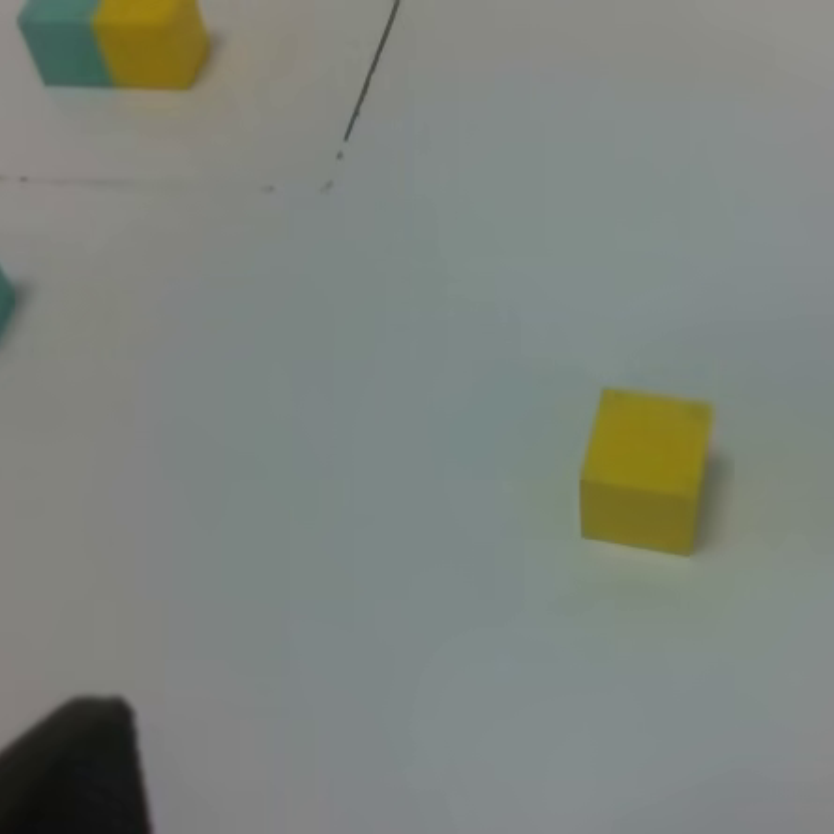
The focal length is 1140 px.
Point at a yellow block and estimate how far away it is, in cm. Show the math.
Position in the image: (645, 471)
Edge pixels: (632, 545), (655, 395)
Apparent span = √((655 − 632)² + (545 − 395)²) = 152 px
True span ≈ 5.4 cm
Distance = focal length × true span / apparent span = 1140 × 5.4 / 152 = 40.5 cm
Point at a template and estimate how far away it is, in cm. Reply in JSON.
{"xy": [113, 42], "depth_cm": 57.9}
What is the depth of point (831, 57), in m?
0.589
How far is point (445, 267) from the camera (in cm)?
50.7
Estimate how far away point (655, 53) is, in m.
0.599
